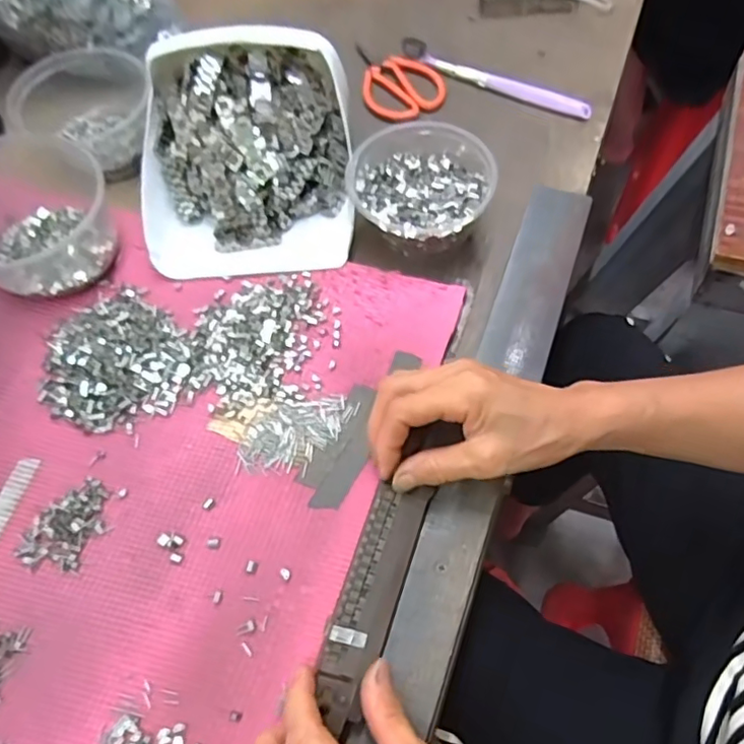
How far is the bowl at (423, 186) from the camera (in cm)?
43.8
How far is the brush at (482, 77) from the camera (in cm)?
52.5
